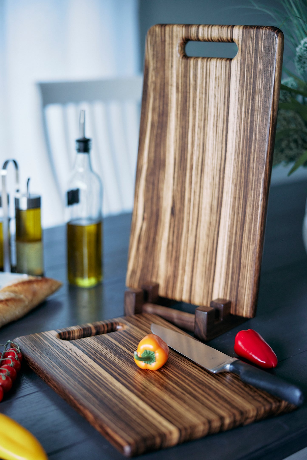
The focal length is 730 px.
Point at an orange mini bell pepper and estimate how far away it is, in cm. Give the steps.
Pixel: (151, 353)
Edges: (142, 368), (159, 337)
Size in the image = √((159 - 142)² + (368 - 337)²) = 35 px
Real size ≈ 4.7 cm
Distance = focal length · real size / size in the image = 730 · 4.7 / 35 = 98.0 cm
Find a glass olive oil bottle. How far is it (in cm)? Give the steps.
Pixel: (84, 218)
Edges: (83, 110), (84, 287)
Size in the image = √((84 - 83)² + (287 - 110)²) = 177 px
Real size ≈ 31.4 cm
Distance = focal length · real size / size in the image = 730 · 31.4 / 177 = 129.5 cm
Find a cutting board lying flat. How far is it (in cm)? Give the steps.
Pixel: (137, 389)
Edges: (22, 350), (293, 407)
Size in the image = √((293 - 22)² + (407 - 350)²) = 277 px
Real size ≈ 35.2 cm
Distance = focal length · real size / size in the image = 730 · 35.2 / 277 = 92.8 cm
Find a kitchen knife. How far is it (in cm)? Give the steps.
Pixel: (228, 364)
Edges: (152, 329), (302, 398)
Size in the image = √((302 - 152)² + (398 - 329)²) = 165 px
Real size ≈ 21.9 cm
Distance = focal length · real size / size in the image = 730 · 21.9 / 165 = 96.9 cm
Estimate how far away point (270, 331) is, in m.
1.137
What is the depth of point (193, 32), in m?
1.141
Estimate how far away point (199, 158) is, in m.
1.157
